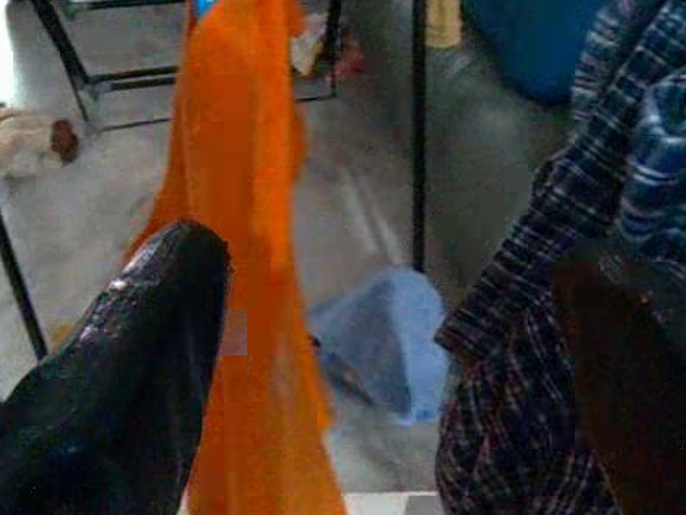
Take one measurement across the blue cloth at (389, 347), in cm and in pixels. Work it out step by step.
True size ≈ 22.2 cm
Endpoints: (359, 286), (426, 421)
Size in the image = √((426 - 359)² + (421 - 286)²) = 151 px
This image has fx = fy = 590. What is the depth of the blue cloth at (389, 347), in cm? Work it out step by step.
Depth = focal length · true size / size in the image = 590 · 22.2 / 151 = 86.7 cm
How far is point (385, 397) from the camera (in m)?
0.84
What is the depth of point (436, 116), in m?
0.81
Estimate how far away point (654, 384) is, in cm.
7.2
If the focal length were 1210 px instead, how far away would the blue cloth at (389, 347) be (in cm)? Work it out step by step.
Depth = focal length · true size / size in the image = 1210 · 22.2 / 151 = 177.9 cm
